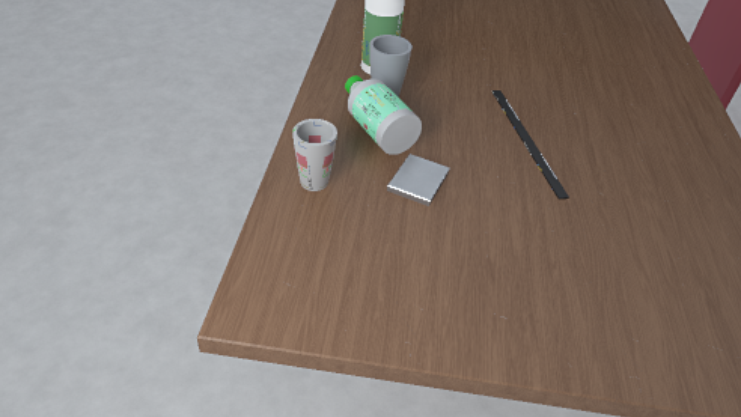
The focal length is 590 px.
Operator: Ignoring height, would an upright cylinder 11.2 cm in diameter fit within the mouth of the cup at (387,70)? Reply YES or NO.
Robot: NO
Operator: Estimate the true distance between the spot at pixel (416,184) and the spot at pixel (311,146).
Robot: 15.8 cm
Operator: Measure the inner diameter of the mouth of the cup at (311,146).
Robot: 4.6 cm
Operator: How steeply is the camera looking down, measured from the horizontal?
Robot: 45 deg
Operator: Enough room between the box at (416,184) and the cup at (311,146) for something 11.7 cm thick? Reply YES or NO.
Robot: NO
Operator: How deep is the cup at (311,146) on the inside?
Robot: 8.1 cm
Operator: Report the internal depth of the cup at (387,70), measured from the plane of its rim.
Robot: 8.7 cm
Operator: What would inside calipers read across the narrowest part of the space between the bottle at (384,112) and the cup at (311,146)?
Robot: 7.9 cm
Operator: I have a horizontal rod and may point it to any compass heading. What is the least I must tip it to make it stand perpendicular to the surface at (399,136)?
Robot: 0 deg
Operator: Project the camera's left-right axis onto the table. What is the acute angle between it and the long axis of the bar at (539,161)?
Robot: 78 deg
